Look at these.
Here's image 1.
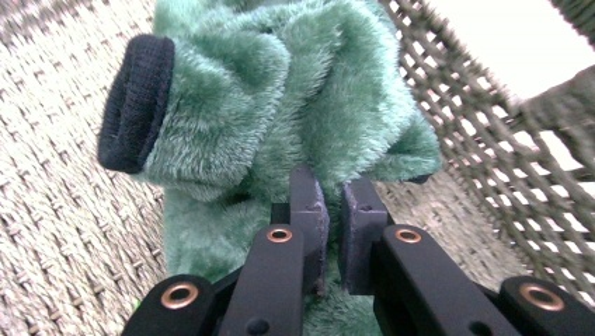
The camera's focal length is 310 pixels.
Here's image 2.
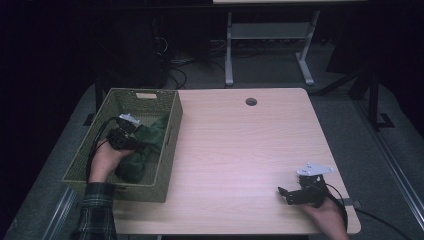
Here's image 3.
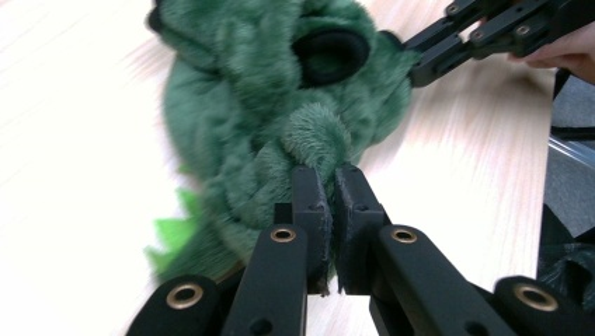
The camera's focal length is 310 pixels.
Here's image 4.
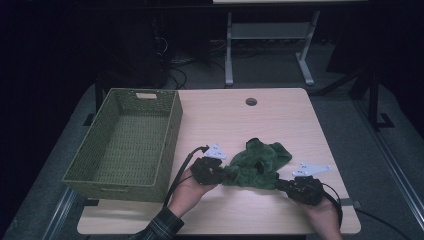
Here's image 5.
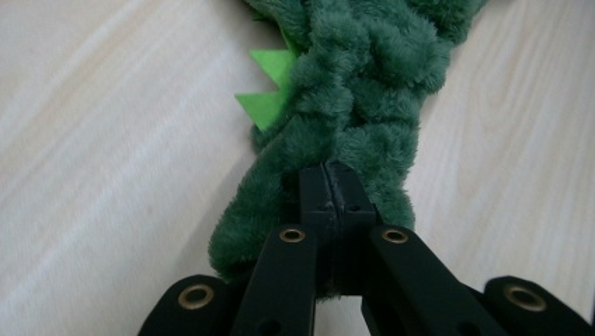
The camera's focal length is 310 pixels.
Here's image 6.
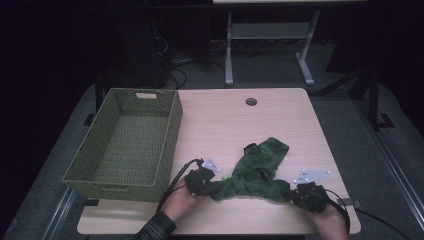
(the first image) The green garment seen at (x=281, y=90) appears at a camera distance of 107 millimetres.
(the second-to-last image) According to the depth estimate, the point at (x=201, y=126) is 115 millimetres from the camera.
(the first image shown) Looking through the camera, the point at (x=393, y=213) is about 170 millimetres away.
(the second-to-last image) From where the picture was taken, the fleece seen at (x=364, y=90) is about 97 millimetres away.
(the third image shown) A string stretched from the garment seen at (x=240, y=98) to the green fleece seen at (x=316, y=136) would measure 53 millimetres.
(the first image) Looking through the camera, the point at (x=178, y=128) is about 119 millimetres away.
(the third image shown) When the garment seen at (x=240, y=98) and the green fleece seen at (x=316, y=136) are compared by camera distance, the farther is the garment.
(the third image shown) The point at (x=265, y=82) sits 160 millimetres from the camera.
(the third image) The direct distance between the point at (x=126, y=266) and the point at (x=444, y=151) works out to 214 millimetres.
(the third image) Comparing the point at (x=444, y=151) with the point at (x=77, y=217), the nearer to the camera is the point at (x=77, y=217).
